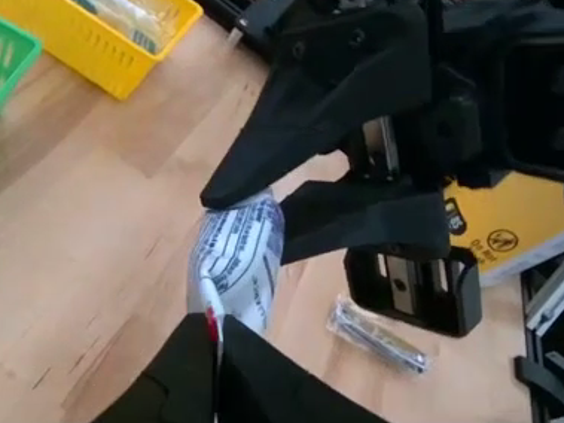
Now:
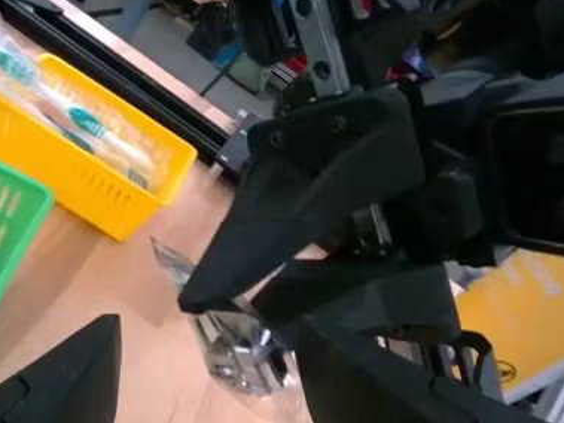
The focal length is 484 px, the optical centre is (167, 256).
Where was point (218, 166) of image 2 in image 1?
[236, 31]
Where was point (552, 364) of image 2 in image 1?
[556, 234]
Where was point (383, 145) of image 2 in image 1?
moved
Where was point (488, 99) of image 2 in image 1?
moved
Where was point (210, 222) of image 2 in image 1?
[221, 89]
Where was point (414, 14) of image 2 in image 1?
out of view
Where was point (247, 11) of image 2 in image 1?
moved
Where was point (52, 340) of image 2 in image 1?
[46, 180]
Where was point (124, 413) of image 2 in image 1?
[106, 244]
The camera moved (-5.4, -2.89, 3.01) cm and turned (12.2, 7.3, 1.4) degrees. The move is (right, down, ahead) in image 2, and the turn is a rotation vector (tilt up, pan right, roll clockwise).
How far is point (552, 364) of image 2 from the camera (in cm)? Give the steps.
Match in image 1: (556, 234)
Lens distortion: too large to triangulate
Depth ≈ 41.4 cm
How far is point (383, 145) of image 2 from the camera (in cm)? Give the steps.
Match in image 1: it moved, so can't triangulate
Depth ≈ 13.6 cm
